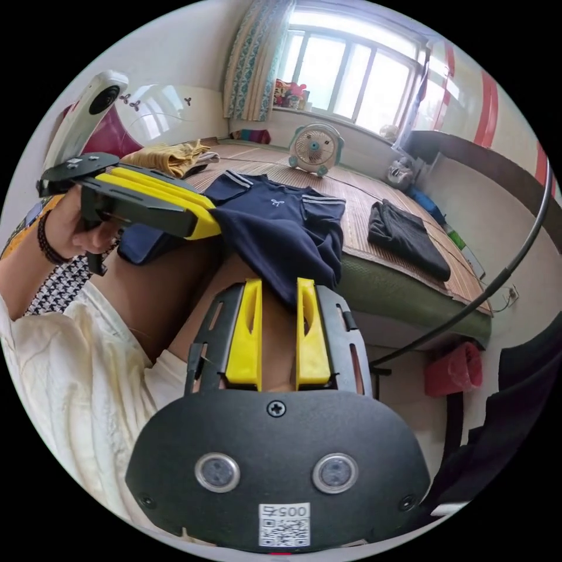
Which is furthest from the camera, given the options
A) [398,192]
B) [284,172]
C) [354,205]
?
[398,192]

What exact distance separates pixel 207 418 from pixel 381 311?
0.547 m

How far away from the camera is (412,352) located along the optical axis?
0.873 meters

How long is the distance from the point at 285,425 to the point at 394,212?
2.752ft

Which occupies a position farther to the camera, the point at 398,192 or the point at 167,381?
the point at 398,192

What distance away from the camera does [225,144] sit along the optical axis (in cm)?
136.9

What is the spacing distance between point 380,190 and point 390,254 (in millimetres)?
1028

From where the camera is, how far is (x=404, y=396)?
688 mm

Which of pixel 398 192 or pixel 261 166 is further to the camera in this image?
pixel 398 192

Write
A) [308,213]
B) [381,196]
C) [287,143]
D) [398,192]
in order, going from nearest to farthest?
[308,213], [381,196], [398,192], [287,143]

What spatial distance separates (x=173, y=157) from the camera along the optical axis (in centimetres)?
45.8

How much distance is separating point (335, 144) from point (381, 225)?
660 millimetres

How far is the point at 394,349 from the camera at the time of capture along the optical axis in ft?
2.836

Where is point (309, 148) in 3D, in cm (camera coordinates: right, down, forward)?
(16.2, -84.0, 80.4)

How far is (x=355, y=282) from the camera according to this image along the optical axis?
44.2cm

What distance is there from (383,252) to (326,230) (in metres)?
0.207

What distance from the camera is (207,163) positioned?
671mm

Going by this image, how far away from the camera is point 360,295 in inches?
17.80

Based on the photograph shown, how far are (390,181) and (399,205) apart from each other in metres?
0.870

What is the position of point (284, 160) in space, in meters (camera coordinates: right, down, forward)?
(0.012, -0.934, 1.038)

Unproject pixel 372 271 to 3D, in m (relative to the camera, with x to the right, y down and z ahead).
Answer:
(0.258, -0.038, 0.432)

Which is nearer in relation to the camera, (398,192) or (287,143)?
(398,192)

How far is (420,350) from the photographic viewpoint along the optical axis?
888 mm
